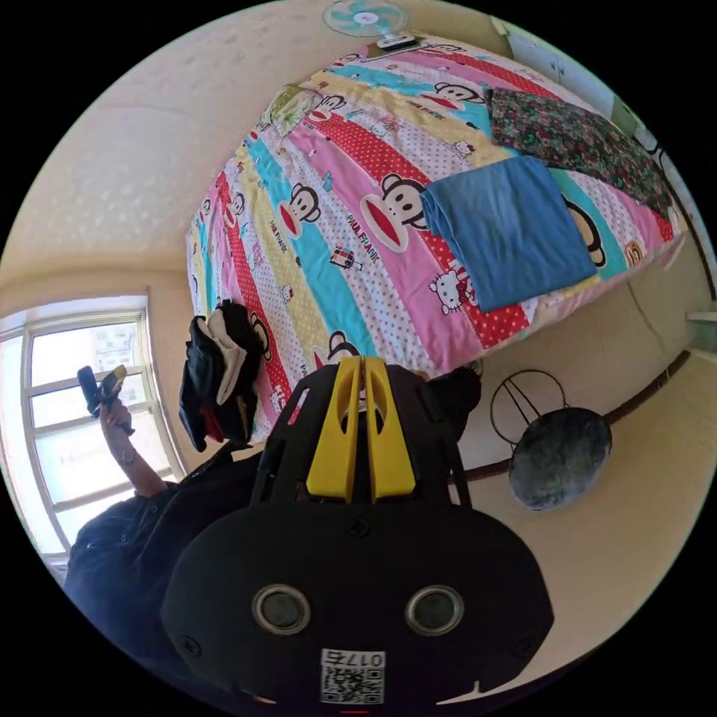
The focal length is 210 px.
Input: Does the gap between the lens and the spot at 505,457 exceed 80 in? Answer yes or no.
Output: No.
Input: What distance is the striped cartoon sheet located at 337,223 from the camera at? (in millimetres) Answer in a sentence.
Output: The distance between the lens and the striped cartoon sheet located at 337,223 is 468 mm.
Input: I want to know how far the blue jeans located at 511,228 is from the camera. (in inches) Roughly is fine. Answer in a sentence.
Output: From the lens, the blue jeans located at 511,228 is about 11 in away.
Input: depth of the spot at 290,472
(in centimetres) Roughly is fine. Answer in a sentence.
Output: The spot at 290,472 lies at roughly 6 cm from the camera.
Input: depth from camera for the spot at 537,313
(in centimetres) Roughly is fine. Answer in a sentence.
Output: The distance between the lens and the spot at 537,313 is 28 cm.
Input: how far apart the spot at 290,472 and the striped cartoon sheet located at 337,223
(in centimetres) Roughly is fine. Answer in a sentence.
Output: In the real scene, the spot at 290,472 and the striped cartoon sheet located at 337,223 are separated by 57 cm, point to point.
